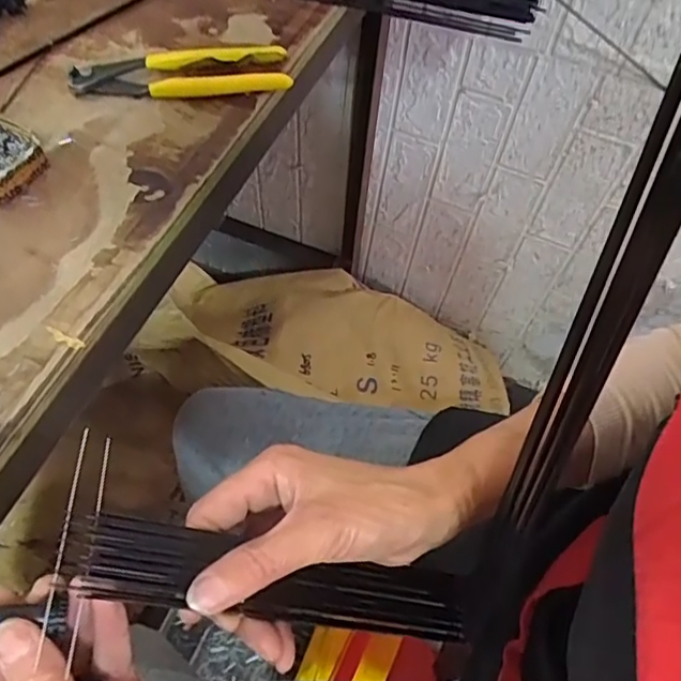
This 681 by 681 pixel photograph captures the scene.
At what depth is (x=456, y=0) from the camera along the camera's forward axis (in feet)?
1.88

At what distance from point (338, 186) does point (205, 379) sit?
0.37 metres

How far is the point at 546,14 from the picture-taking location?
1.996ft

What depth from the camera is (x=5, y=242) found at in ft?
1.28

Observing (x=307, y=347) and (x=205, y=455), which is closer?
(x=205, y=455)

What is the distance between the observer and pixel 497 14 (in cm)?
53.2

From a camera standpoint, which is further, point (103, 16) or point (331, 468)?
point (103, 16)

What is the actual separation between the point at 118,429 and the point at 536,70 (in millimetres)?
844

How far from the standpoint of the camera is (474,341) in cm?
110.7

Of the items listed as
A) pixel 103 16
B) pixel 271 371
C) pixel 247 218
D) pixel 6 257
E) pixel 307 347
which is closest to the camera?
pixel 6 257

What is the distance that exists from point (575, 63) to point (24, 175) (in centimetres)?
56.5

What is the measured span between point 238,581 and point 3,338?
0.20 m

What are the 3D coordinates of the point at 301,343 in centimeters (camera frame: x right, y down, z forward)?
(-6.2, 0.4, 97.2)

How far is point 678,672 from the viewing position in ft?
0.68

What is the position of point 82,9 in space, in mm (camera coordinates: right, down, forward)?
(-212, -273, 506)

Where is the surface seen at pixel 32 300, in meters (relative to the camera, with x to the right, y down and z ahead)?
(-0.185, -0.024, 0.369)

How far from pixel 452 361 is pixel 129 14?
2.245 feet

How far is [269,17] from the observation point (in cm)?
51.5

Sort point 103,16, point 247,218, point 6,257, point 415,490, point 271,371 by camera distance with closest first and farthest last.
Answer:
point 415,490 → point 6,257 → point 103,16 → point 271,371 → point 247,218

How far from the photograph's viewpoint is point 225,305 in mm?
1050

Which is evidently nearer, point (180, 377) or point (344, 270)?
point (180, 377)

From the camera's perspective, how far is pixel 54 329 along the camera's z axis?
356mm

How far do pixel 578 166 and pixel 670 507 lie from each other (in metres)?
0.64
